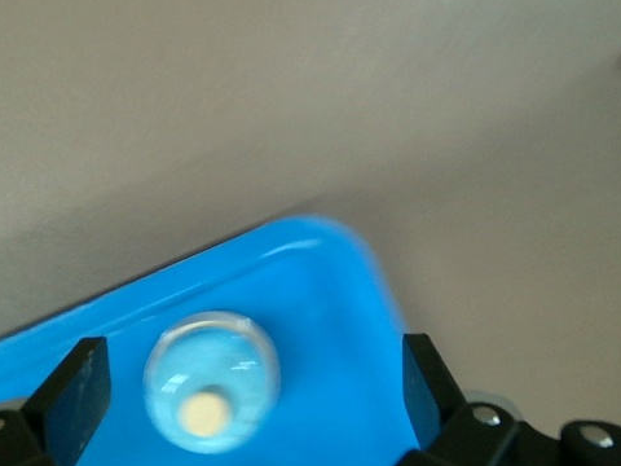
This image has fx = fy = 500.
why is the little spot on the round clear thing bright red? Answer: it's not red, it's cream
Tell me how to nudge the arm so it's aiming right at the point at 211,381. [mm] Answer in a sentence. Answer: To face the point at 211,381 head-on, the hand should translate 24 millimetres to the left and 49 millimetres down.
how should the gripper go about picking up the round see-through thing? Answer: close the fingers gently around its sides and lift it slowly so it doesn't slip or crack.
The point at 211,381 — how far ahead of the fingertips along the approach axis (mm)? Answer in a sentence. Answer: Along the tool axis, the point at 211,381 sits beyond the tool tip by 62 millimetres.
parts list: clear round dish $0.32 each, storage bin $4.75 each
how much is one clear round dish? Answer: $0.32 each
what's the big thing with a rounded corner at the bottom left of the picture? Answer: it looks like a shallow blue tray.
